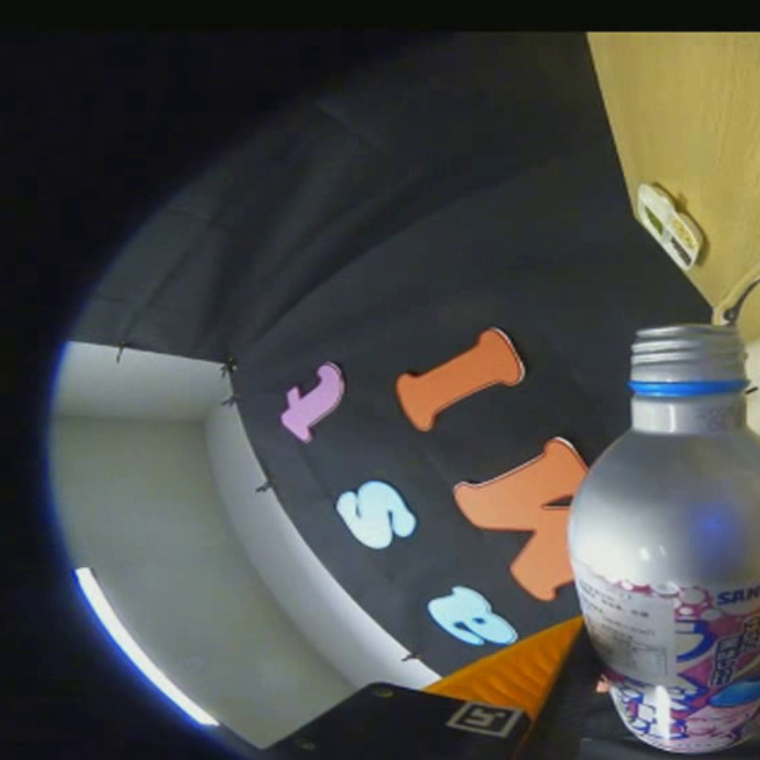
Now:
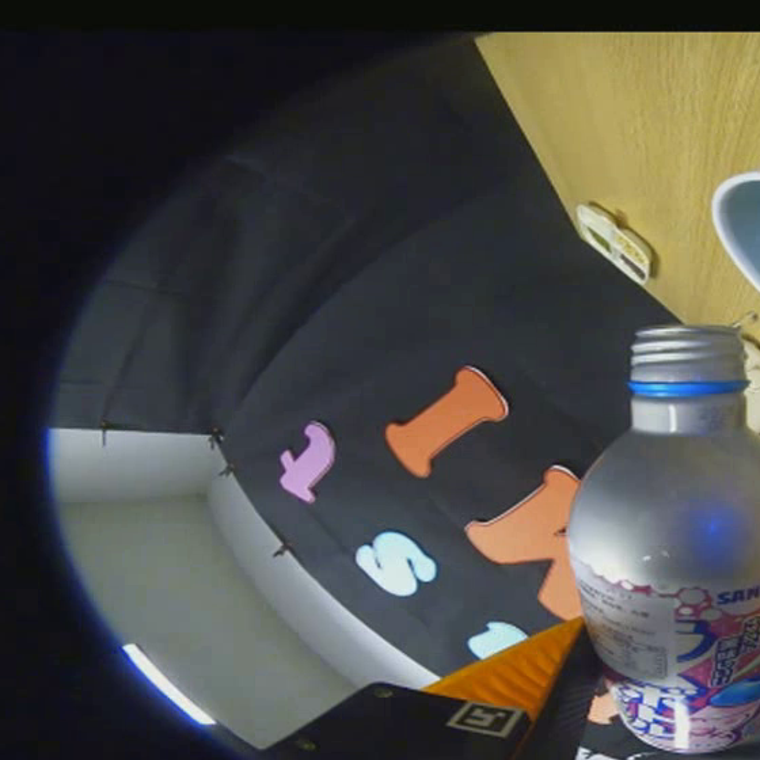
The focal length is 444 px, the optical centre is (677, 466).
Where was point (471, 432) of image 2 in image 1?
[482, 392]
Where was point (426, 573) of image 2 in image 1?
[404, 528]
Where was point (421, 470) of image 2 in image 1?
[424, 424]
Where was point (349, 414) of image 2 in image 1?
[365, 360]
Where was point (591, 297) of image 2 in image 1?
[631, 277]
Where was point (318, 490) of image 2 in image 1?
[316, 431]
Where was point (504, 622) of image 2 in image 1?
[470, 588]
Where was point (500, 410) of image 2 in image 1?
[515, 375]
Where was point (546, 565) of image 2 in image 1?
[526, 535]
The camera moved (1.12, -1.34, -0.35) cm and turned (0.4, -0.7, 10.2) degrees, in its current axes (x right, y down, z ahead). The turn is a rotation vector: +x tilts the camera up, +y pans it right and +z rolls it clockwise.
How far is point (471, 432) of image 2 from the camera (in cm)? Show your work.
Same point in image 1: (482, 392)
Lens distortion: too large to triangulate
Depth ≈ 78.6 cm
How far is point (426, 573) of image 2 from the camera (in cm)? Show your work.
Same point in image 1: (404, 528)
Lens distortion: too large to triangulate
Depth ≈ 84.1 cm
